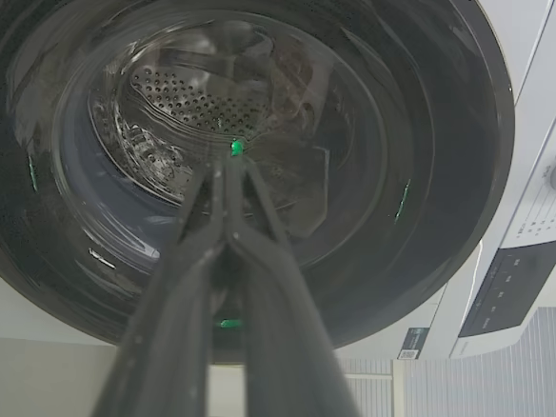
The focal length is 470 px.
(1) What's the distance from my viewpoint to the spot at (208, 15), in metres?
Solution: about 0.35 metres
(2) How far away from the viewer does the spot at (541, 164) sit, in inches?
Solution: about 18 inches
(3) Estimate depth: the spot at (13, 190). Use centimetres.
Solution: about 43 centimetres
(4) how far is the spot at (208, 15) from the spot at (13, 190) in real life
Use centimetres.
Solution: about 25 centimetres
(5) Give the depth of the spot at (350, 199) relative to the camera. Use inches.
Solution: about 19 inches
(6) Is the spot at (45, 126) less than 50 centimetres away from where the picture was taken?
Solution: yes
